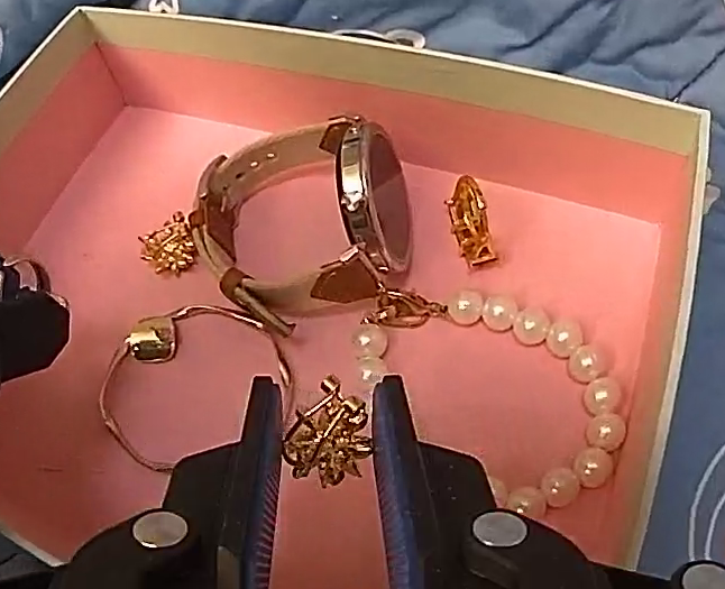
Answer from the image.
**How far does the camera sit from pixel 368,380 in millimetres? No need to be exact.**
181 mm

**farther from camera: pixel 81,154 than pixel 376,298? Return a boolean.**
true

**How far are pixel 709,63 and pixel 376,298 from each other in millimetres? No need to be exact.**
131 mm

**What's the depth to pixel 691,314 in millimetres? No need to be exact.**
177 mm

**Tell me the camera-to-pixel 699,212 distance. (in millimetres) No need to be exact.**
138 mm

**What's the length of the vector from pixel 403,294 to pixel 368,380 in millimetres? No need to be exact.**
25 mm

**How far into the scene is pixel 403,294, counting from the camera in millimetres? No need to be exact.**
184 mm

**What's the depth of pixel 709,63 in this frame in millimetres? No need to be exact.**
194 mm

